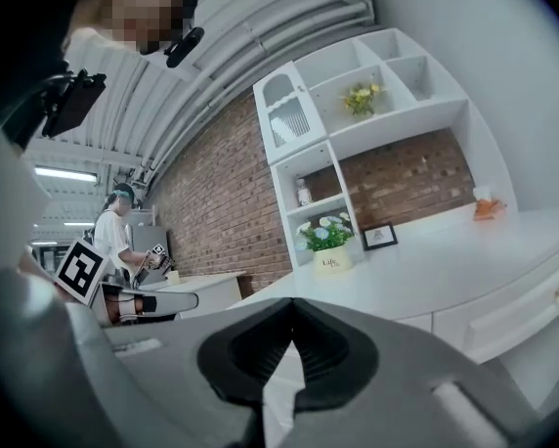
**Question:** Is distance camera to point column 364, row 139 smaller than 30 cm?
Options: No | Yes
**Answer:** No

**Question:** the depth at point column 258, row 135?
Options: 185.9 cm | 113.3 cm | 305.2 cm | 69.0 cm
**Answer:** 113.3 cm

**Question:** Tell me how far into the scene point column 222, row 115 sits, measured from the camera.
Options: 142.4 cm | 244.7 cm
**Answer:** 142.4 cm

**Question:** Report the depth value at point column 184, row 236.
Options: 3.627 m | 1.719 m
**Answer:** 1.719 m

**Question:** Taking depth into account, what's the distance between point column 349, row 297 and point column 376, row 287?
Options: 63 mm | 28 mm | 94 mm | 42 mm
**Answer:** 63 mm

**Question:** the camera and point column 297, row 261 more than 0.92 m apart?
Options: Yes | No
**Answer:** No

